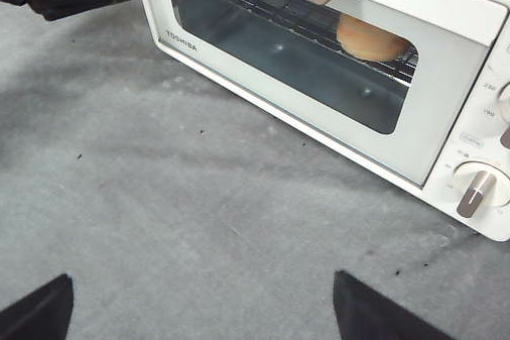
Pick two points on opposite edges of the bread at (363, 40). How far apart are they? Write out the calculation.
Actual size ≈ 4.8 cm
Endpoints: (336, 30), (398, 55)
Size in pixels = √((398 - 336)² + (55 - 30)²) = 67 px
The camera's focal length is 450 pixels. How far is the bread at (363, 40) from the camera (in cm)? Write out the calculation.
Depth = focal length × actual size / size in pixels = 450 × 4.8 / 67 = 32.2 cm
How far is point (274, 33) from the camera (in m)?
0.47
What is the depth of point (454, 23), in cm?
23.2
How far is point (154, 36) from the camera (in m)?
0.47
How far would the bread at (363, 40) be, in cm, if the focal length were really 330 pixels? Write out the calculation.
Depth = focal length × actual size / size in pixels = 330 × 4.8 / 67 = 23.6 cm
